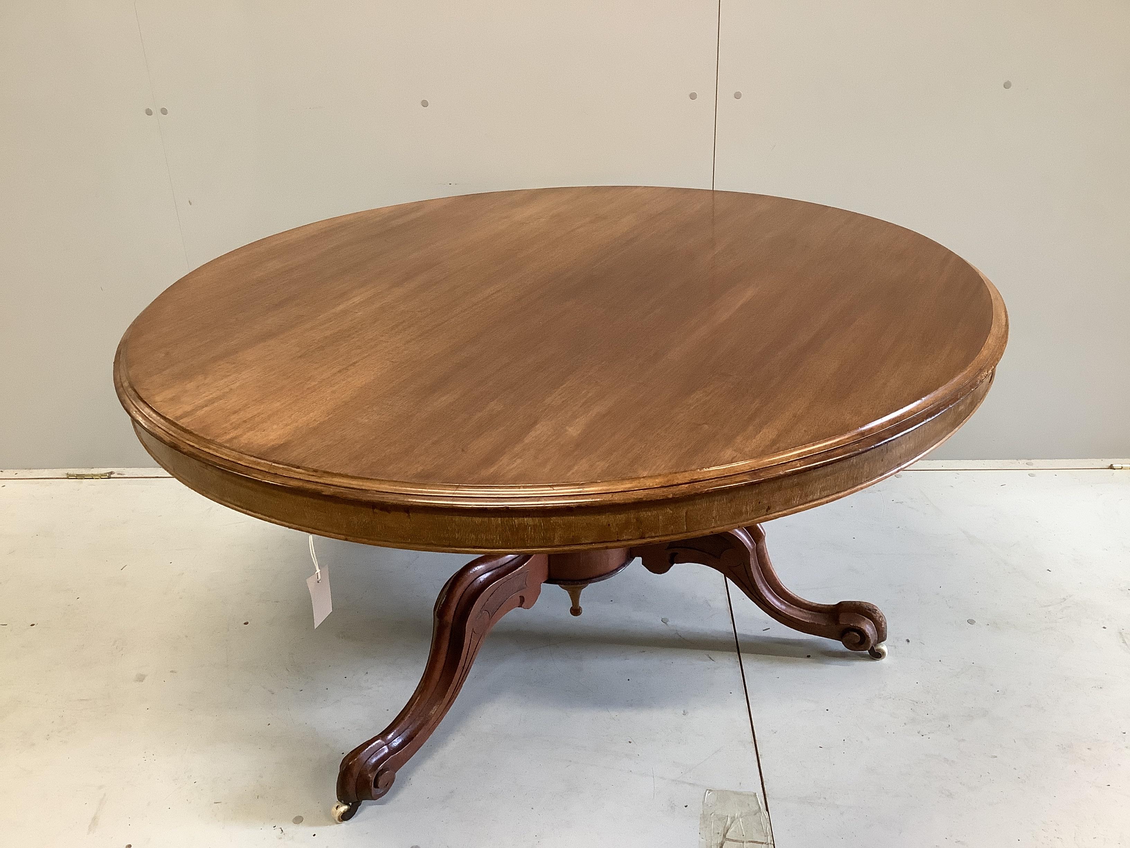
Question: Distance, the scrolled foot located at x=442, y=667 to the surface at x=1001, y=670?
Answer: 0.96 m

Question: Depth of the scrolled foot located at x=442, y=667 from the viewer?
Answer: 2.02 m

Question: The surface at x=1001, y=670 — depth?
Answer: 2.22 m

Question: Camera distance of the turned central column located at x=584, y=570?
Answer: 2.16 m

Question: What's the depth of the paper price tag located at x=319, y=588 in this frame?
Answer: 1.83 m

Question: Looking at this photo, is the surface at x=735, y=102 or the carved pedestal base located at x=573, y=576 farther from where the picture was taken?
Answer: the surface at x=735, y=102

